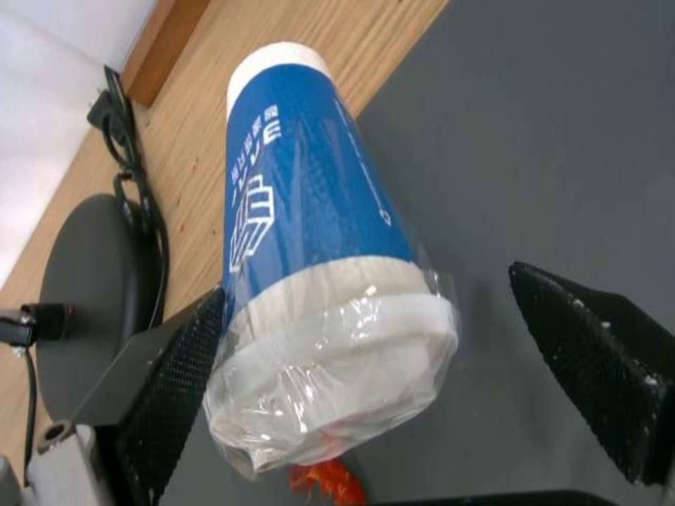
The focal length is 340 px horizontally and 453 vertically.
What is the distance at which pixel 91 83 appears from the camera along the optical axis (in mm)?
307

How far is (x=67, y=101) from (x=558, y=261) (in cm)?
38.9

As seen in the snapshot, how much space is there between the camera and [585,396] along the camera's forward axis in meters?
0.088

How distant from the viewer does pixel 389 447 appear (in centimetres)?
16.5

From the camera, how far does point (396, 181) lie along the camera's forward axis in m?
0.185

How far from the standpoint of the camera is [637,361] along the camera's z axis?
0.071m

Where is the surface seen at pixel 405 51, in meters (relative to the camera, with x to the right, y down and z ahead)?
(0.039, -0.089, 0.196)

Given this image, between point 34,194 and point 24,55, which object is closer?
point 24,55

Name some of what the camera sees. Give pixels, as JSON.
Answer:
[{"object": "blue-sleeved white paper coffee cup", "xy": [309, 232]}]

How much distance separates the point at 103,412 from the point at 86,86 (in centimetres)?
32.2

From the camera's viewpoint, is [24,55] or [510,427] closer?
[510,427]

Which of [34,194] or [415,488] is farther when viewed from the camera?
[34,194]

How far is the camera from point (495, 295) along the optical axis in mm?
150

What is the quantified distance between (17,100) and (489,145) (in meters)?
0.369

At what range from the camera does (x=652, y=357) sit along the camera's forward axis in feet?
0.235

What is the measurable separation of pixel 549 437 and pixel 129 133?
0.351m

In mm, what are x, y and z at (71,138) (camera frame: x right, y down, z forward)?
(-261, -88, 335)

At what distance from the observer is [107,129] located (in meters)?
0.323
